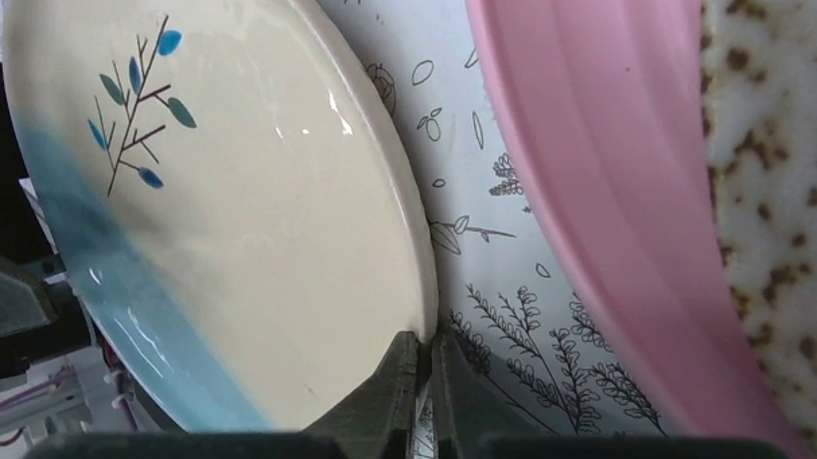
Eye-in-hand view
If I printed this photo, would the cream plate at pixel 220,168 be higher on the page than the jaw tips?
Yes.
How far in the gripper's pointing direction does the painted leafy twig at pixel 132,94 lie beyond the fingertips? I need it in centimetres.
Around 8.5 centimeters.
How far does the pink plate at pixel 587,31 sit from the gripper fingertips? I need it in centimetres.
Around 9.5 centimeters.
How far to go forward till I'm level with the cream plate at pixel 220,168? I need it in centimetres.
Around 5.7 centimeters.
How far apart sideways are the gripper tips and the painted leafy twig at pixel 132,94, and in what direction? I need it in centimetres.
10.4 centimeters left.
